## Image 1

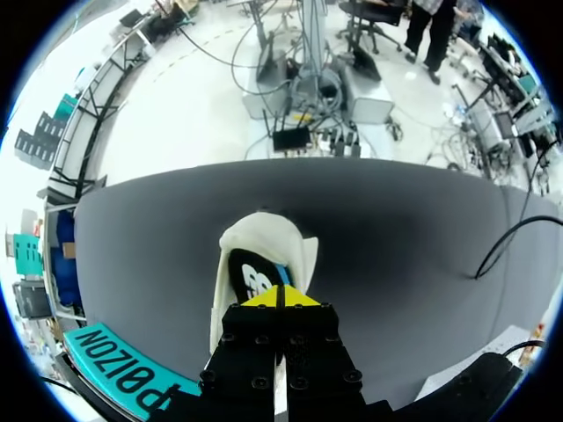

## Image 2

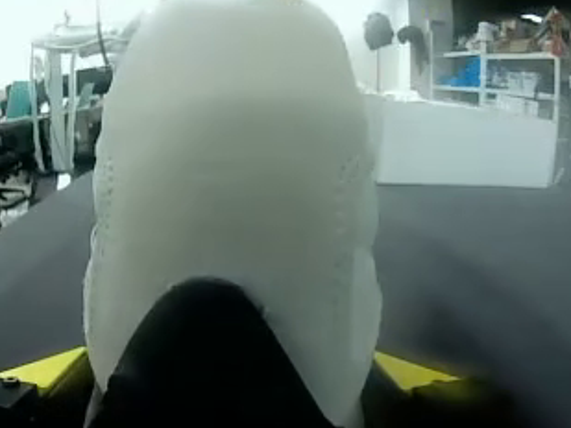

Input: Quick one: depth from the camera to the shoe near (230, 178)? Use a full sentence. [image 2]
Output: The depth at the shoe near (230, 178) is 7 cm.
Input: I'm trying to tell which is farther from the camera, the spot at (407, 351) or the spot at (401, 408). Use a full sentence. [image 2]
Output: Comparing the spot at (407, 351) with the spot at (401, 408), the object at greater depth is the spot at (407, 351).
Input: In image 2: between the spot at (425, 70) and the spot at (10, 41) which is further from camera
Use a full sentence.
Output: Of the spot at (425, 70) and the spot at (10, 41), the one sitting further away is the spot at (425, 70).
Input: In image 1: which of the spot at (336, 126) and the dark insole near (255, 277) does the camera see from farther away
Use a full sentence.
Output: Between the spot at (336, 126) and the dark insole near (255, 277), the greater distance from the camera belongs to the spot at (336, 126).
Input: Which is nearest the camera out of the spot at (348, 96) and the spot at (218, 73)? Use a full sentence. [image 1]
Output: When the spot at (348, 96) and the spot at (218, 73) are compared by distance to the camera, the closer is the spot at (348, 96).
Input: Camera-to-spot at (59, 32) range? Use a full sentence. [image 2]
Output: Measured from the camera, the spot at (59, 32) is 155 cm away.
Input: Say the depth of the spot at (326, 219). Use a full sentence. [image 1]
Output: Judging by eye, the spot at (326, 219) is 22 cm from the camera.
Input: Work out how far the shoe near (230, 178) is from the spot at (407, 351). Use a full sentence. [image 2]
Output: Between the shoe near (230, 178) and the spot at (407, 351), the distance is 13 cm.
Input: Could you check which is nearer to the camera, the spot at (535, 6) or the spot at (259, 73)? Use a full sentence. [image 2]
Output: Of the spot at (535, 6) and the spot at (259, 73), the camera is closer to the spot at (259, 73).
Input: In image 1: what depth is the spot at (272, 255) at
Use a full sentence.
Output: Measured from the camera, the spot at (272, 255) is 13 cm away.
